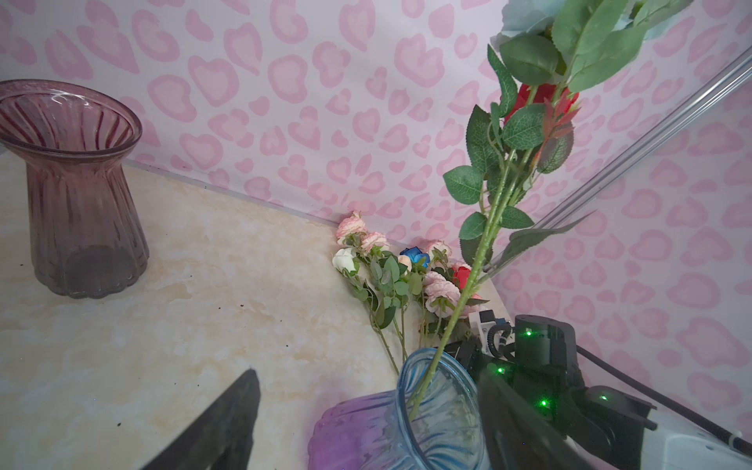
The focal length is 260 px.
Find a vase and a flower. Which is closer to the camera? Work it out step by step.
Vase: at (74, 132), depth ~ 25.4 cm
Flower: at (353, 224), depth ~ 59.8 cm
Depths: 25.4 < 59.8
Answer: vase
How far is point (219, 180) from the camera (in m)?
0.56
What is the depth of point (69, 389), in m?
0.27
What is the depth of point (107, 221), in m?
0.28
